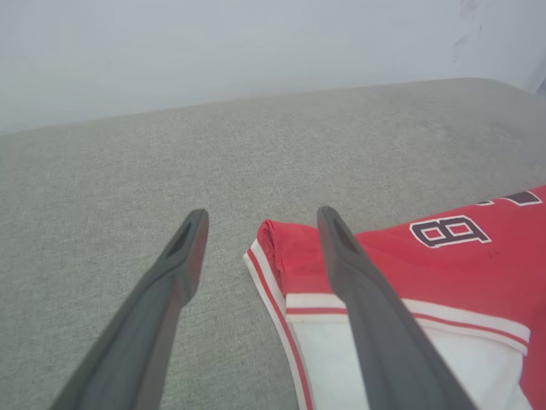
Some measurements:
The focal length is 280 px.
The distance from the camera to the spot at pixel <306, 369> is 17.6cm.
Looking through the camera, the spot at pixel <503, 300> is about 20.2cm away.
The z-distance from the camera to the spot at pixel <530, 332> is 19.0cm.
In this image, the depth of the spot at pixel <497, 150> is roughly 34.4cm.
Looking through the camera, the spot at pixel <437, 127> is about 37.4cm away.
